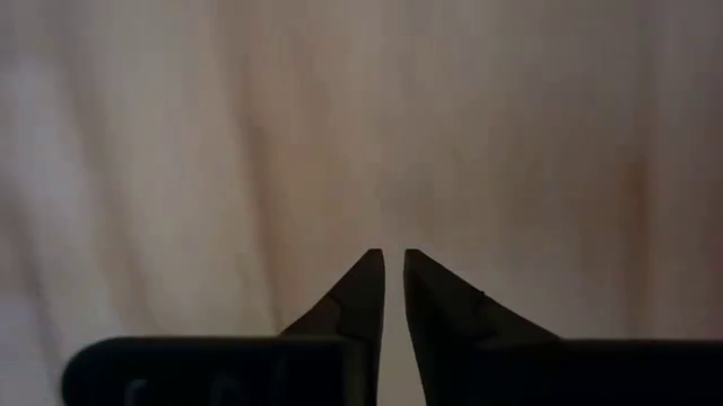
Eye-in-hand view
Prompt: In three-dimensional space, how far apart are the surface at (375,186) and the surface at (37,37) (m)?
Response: 0.16m

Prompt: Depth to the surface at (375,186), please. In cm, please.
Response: 13cm

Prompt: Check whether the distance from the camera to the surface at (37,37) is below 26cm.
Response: yes

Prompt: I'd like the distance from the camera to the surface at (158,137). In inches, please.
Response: 6in

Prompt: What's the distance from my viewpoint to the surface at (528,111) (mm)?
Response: 115mm

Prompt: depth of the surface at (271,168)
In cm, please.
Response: 14cm

